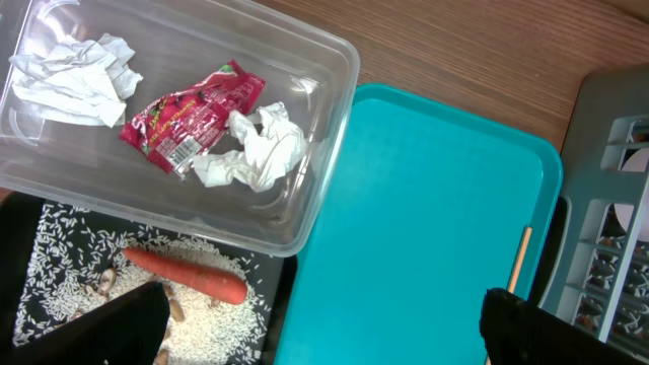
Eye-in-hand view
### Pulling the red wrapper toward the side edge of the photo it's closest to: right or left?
Left

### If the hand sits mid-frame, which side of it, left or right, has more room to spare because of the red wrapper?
Right

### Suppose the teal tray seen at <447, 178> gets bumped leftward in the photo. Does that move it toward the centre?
Yes

